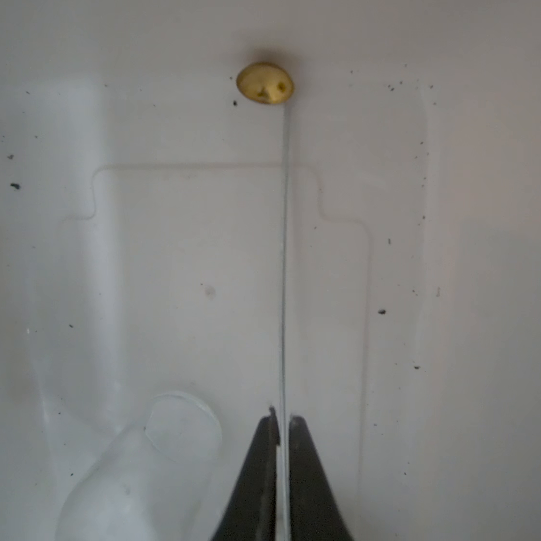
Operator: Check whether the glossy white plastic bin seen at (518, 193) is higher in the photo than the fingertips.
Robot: yes
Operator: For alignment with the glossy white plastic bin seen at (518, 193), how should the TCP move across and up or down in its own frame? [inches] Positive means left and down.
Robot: -3.5, -2.0
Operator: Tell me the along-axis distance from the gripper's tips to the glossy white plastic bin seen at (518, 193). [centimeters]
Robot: 5.5
